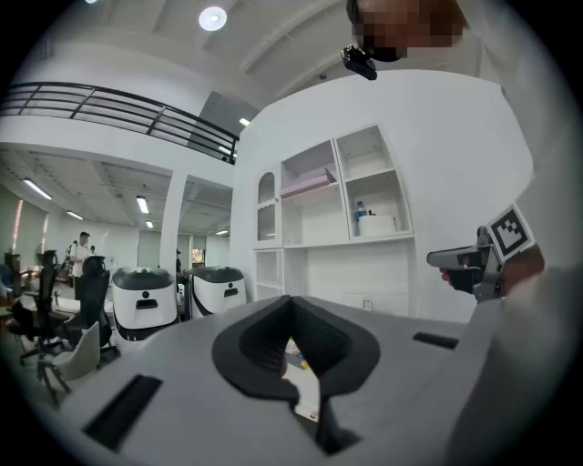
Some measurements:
Estimate depth: the spot at (401, 245).
[A] 22 cm
[B] 66 cm
[C] 38 cm
Answer:
B
between the spot at (195, 131) and the spot at (327, 201) which is further from camera
[A] the spot at (195, 131)
[B] the spot at (327, 201)
Answer:
A
Identify whichever of the spot at (286, 241) and the spot at (217, 188) lies farther from the camera.
[A] the spot at (217, 188)
[B] the spot at (286, 241)
Answer:
A
Please report the distance between the lens and the spot at (231, 141).
[A] 170 cm
[B] 250 cm
Answer:
B
How far is the spot at (183, 144) from me, looking through this camera?
[A] 84 cm
[B] 41 cm
[C] 174 cm
[D] 359 cm
Answer:
C
How far apart are the spot at (231, 141) and the spot at (195, 131) in real space, point to point?
[A] 302 cm
[B] 78 cm
[C] 593 cm
[D] 153 cm
Answer:
B
